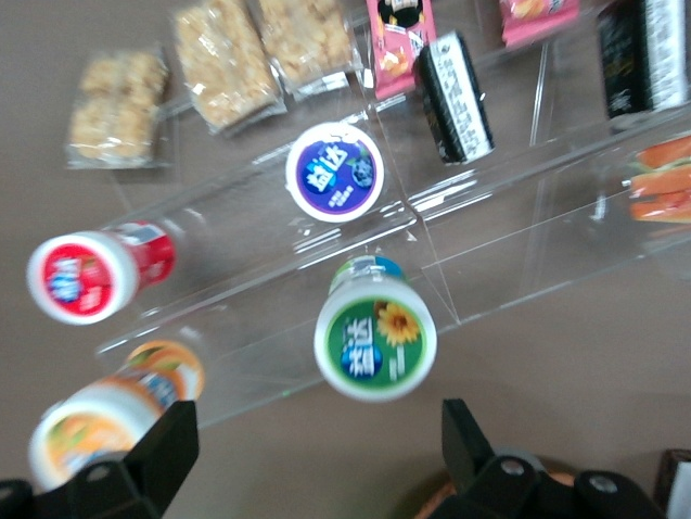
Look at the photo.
Seen from the camera, the spot at pixel (352,488) lies at a depth of 46.2 cm.
The distance of the spot at pixel (448,141) from the spot at pixel (453,457) is about 19.4 cm.
The distance from the camera to the spot at pixel (453,457) is 12.3 cm.
The spot at pixel (281,32) is at a depth of 33.9 cm.
Measured from the camera, the closer of the spot at pixel (557,502) and the spot at pixel (466,105) is the spot at pixel (557,502).
